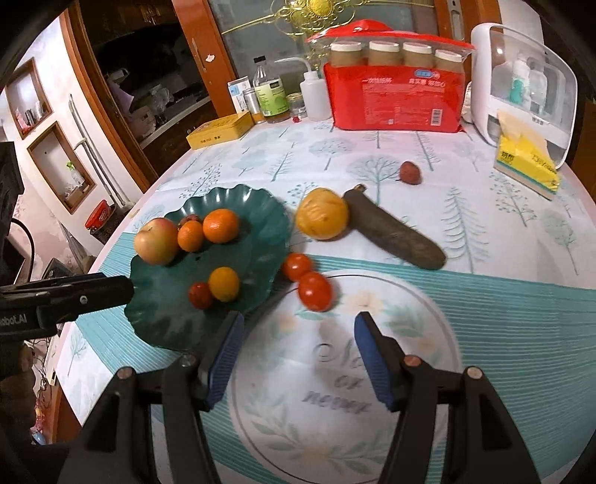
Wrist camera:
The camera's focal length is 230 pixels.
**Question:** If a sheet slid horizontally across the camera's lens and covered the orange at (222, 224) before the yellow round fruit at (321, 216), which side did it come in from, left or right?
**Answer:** left

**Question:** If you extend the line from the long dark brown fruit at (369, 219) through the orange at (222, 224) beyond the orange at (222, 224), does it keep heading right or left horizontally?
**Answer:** left

